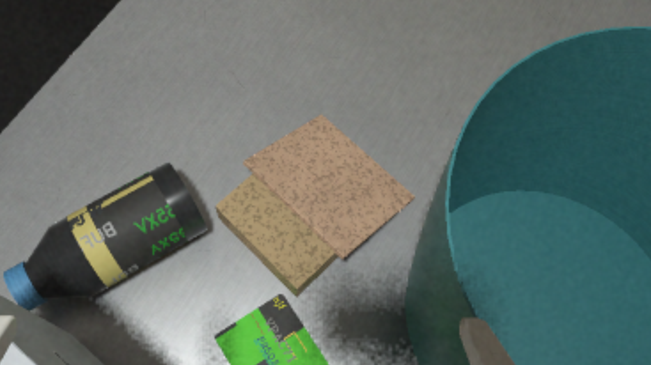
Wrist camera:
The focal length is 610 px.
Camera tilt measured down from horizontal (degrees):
66 degrees
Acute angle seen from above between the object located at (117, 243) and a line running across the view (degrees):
34 degrees
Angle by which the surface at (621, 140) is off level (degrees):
85 degrees
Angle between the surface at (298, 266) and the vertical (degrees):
90 degrees
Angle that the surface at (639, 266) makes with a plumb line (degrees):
89 degrees
